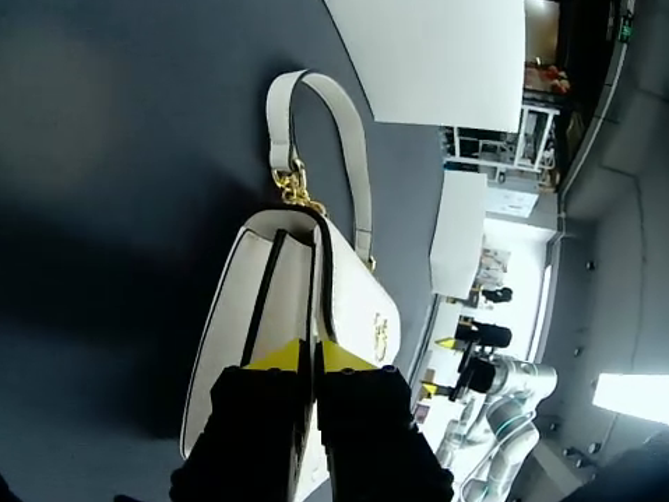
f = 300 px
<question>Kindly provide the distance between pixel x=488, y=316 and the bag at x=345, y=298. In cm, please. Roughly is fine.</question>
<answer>526</answer>
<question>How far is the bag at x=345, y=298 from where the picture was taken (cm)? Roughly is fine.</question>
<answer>13</answer>
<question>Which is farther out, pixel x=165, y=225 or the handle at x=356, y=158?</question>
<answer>handle at x=356, y=158</answer>
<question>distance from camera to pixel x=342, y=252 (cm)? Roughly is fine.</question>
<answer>13</answer>
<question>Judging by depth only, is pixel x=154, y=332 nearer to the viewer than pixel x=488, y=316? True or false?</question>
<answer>true</answer>
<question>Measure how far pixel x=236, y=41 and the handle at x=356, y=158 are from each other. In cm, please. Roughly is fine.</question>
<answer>14</answer>
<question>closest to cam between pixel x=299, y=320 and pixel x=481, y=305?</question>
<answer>pixel x=299, y=320</answer>
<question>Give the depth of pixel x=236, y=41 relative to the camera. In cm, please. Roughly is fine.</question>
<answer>12</answer>
